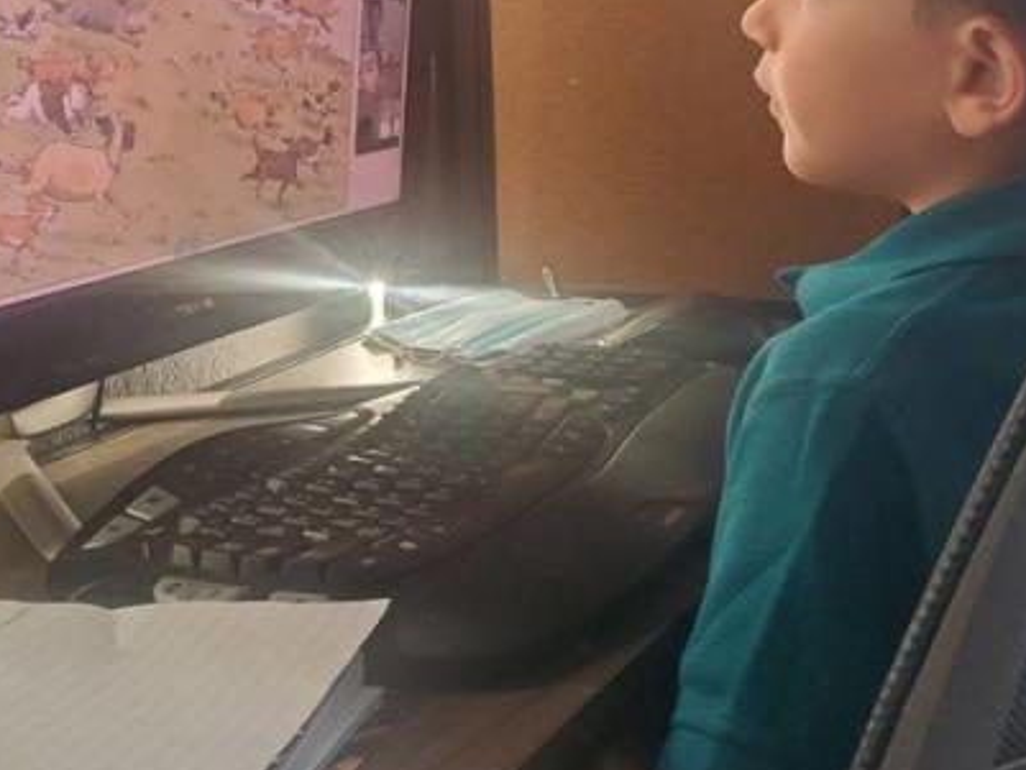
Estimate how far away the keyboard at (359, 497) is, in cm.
80.9
